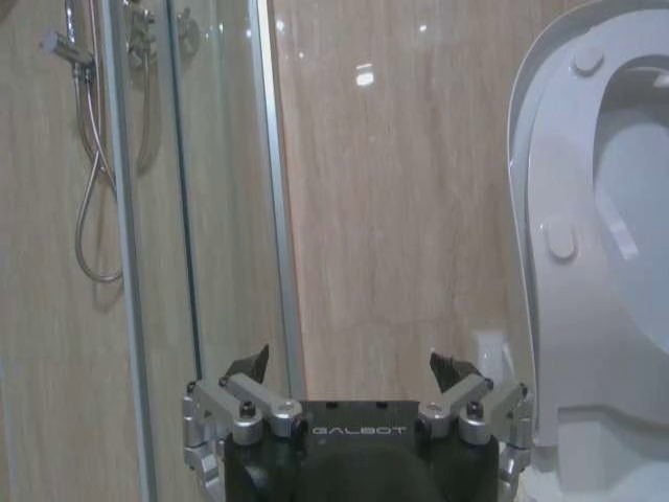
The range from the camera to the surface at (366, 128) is 31.2 inches.
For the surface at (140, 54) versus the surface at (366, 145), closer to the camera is the surface at (140, 54).
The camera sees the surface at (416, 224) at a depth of 29.8 inches.
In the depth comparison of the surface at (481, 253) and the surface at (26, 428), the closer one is the surface at (481, 253).
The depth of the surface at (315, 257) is 31.0 inches.
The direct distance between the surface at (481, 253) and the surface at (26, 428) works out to 47.8 inches.
